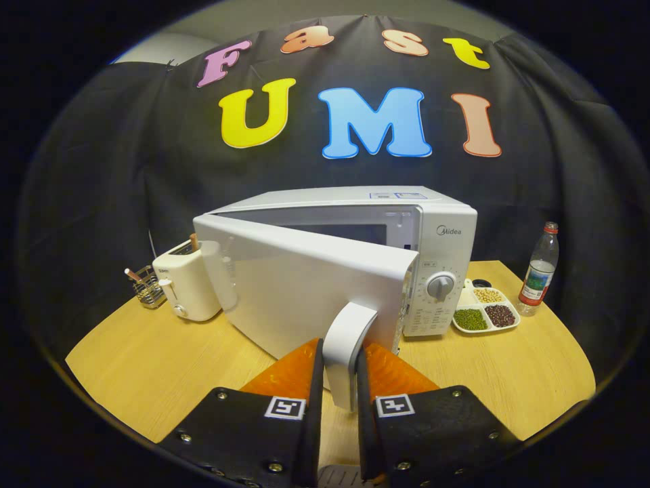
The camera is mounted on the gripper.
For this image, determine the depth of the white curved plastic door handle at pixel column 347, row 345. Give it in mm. 110 millimetres
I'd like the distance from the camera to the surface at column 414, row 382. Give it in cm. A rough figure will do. 8 centimetres
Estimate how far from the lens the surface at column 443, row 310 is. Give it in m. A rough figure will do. 0.27 metres
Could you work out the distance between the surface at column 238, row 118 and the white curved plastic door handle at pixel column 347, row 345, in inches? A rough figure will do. 34 inches
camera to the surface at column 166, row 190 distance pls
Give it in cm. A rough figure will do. 74 centimetres
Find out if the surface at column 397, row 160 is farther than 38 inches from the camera no
